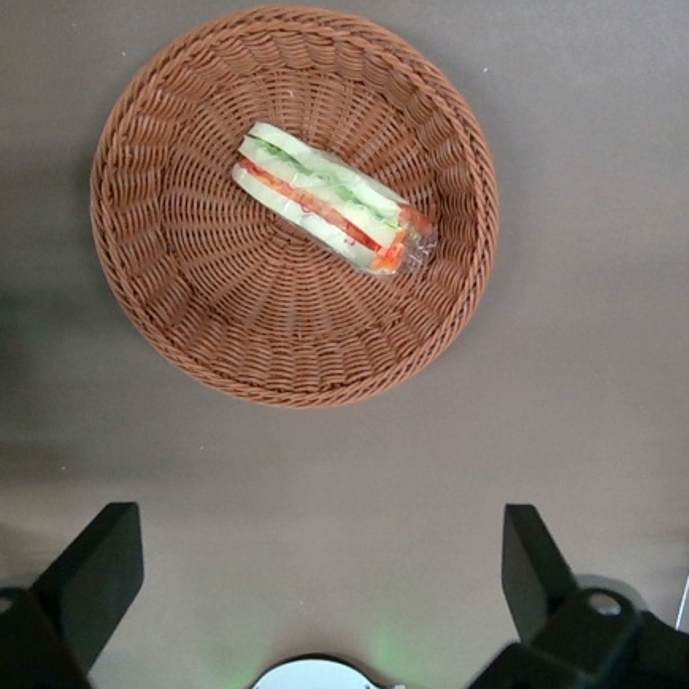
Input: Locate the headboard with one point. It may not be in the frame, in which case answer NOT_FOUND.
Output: NOT_FOUND
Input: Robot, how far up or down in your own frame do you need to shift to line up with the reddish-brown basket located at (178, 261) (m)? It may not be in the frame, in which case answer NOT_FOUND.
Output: 0.040 up
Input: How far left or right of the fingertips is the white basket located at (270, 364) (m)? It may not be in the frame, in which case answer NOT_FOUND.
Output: NOT_FOUND
